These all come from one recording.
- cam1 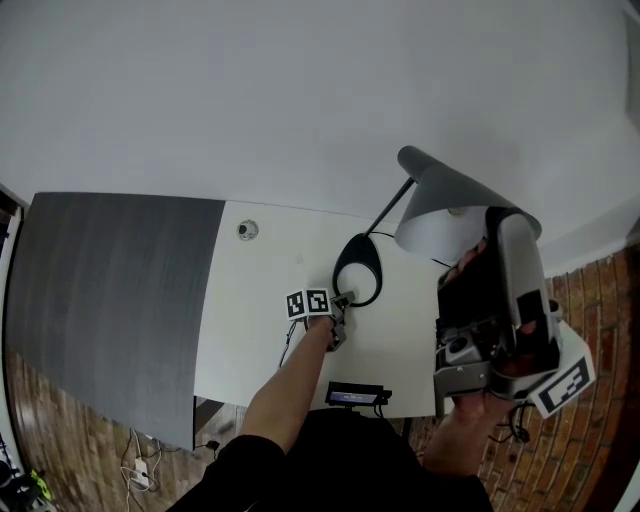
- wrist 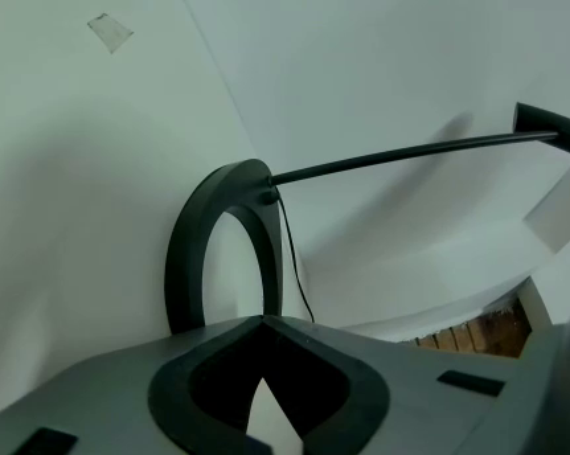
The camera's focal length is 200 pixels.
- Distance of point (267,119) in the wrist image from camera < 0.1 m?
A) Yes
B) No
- B)
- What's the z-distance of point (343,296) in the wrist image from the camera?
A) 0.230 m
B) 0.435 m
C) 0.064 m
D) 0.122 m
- B)
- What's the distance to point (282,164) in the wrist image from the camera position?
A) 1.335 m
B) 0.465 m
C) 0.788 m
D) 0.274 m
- D)
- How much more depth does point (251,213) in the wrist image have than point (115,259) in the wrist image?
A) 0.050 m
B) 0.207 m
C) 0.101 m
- C)
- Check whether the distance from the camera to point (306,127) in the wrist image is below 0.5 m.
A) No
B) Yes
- B)
